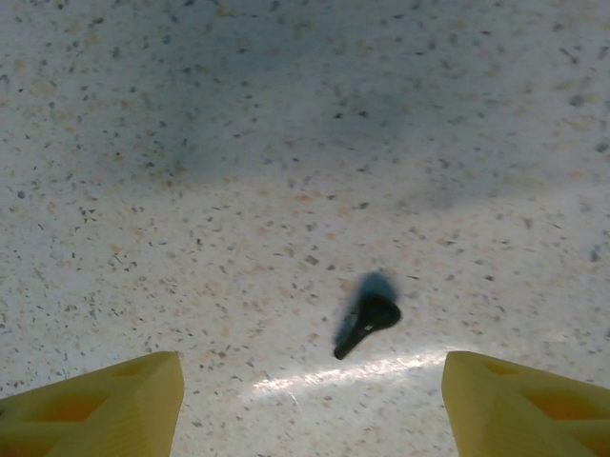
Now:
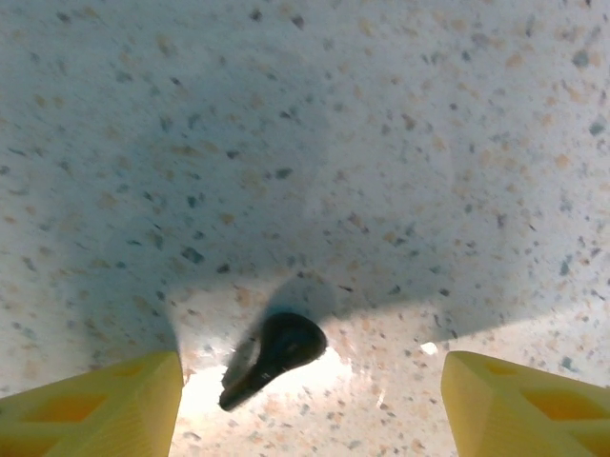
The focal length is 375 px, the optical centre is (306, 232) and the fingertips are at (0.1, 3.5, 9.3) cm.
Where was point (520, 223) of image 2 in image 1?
[546, 224]
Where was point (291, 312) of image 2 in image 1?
[377, 294]
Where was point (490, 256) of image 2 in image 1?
[523, 250]
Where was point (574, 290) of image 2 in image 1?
[607, 273]
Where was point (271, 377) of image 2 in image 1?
[365, 335]
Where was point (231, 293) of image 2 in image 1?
[337, 283]
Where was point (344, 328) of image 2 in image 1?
[415, 305]
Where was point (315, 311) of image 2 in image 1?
[393, 293]
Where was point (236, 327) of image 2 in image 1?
[342, 305]
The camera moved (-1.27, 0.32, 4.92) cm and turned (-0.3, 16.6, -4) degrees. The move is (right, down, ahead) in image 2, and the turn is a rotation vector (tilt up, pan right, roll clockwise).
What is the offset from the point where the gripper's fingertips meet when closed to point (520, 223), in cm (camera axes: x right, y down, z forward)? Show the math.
Same point in image 1: (546, 224)
Lens distortion: small
Without the rotation = (546, 224) rotated by (0.3, -16.6, 4) degrees = (414, 234)
Shift in x = 414 - 520 = -106 px
Pixels from centre = 414 - 306 = 108 px
Depth = (focal length * move right - pixels from centre * move ahead) / shift = (375 * (-1.27) - 108 * 4.92) / (-106) = (-476.25 - 531.36) / (-106) = -1007.61 / (-106) = 9.5 cm
Right of the camera = (x - centre x) * depth / focal length = (520 - 306) * 9.5 / 375 = 5.4 cm
Down from the camera = (y - centre y) * depth / focal length = (223 - 232) * 9.5 / 375 = -0.2 cm
From the fingertips = (right, down, depth) - fingertips = (5.4, -0.2, 9.5) - (0.1, 3.5, 9.3) = (5.3, -3.7, 0.2) cm
Between the fingers? no
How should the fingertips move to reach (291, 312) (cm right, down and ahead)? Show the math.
Same point in image 1: (377, 294)
Lens distortion: small
Without the rotation = (377, 294) rotated by (0.3, -16.6, 4) degrees = (263, 292)
Shift in x = 263 - 291 = -28 px
Pixels from centre = 263 - 306 = -43 px
Depth = (focal length * move right - pixels from centre * move ahead) / shift = (375 * (-1.27) - (-43) * 4.92) / (-28) = (-476.25 - (-211.56)) / (-28) = -264.69 / (-28) = 9.5 cm
Right of the camera = (x - centre x) * depth / focal length = (291 - 306) * 9.5 / 375 = -0.4 cm
Down from the camera = (y - centre y) * depth / focal length = (312 - 232) * 9.5 / 375 = 2.0 cm
From the fingertips = (right, down, depth) - fingertips = (-0.4, 2.0, 9.5) - (0.1, 3.5, 9.3) = (-0.5, -1.5, 0.2) cm
Between the fingers? maybe
